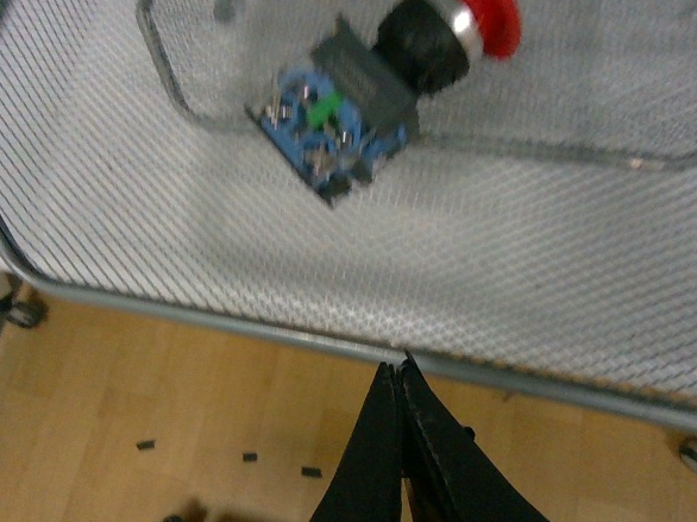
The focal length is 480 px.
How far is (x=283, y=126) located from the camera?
0.14 m

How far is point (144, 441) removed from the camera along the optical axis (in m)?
1.01

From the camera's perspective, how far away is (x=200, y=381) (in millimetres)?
1033

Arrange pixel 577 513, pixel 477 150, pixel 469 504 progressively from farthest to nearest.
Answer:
pixel 577 513 → pixel 477 150 → pixel 469 504

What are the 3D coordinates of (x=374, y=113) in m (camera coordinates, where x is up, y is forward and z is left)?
(0.043, 0.138, -0.007)

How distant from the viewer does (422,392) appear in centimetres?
8.8

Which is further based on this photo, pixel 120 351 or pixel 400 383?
pixel 120 351

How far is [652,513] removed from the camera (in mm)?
851

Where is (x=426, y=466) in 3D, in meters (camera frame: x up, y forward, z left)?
(-0.032, 0.074, -0.012)

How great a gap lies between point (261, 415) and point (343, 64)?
95.4 cm

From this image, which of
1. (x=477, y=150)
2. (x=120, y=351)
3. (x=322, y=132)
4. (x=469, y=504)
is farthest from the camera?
(x=120, y=351)

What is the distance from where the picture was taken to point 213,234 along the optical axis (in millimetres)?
256

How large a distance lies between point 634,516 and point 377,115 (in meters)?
1.01

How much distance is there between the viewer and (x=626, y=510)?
0.86m

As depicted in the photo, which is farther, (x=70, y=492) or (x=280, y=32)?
(x=70, y=492)

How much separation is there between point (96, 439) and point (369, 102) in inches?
44.73

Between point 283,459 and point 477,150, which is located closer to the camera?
point 477,150

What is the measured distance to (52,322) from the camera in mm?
1133

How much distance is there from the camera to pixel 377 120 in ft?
0.45

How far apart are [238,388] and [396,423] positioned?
3.284 ft

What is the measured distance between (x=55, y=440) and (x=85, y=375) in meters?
0.15

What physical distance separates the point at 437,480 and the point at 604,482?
1000 millimetres

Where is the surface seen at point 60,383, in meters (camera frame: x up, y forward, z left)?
(-0.286, 1.076, 0.672)
